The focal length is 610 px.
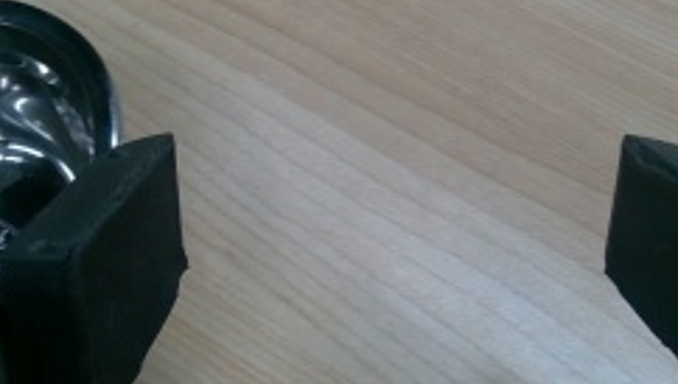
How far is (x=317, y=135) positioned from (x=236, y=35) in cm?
5.6

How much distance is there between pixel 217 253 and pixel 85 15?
122 mm

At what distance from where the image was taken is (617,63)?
19.7 cm

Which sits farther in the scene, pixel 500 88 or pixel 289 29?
pixel 289 29

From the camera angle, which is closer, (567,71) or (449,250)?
(449,250)

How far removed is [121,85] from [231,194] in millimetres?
66

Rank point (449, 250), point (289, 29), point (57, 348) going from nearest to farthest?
point (57, 348) → point (449, 250) → point (289, 29)

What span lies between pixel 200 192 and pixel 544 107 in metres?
0.11

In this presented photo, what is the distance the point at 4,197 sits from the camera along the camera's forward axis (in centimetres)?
19.6

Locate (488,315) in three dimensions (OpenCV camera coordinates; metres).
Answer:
(0.040, 0.033, 0.167)

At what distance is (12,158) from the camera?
0.20 metres

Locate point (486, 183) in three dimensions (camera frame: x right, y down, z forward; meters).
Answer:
(0.044, -0.003, 0.183)

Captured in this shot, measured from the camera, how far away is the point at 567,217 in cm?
17.6

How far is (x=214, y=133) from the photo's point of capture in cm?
20.4

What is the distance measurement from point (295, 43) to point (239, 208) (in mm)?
67

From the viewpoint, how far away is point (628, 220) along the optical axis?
0.310 feet

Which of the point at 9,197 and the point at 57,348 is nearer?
the point at 57,348

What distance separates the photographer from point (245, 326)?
17.3 cm

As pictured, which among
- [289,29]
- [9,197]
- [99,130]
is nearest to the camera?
[99,130]

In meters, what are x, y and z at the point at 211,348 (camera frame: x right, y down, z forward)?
(-0.035, 0.043, 0.172)

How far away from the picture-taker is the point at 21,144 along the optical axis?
199 mm

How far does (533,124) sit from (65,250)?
157 millimetres

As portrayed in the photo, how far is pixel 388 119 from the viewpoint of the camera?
0.20 metres
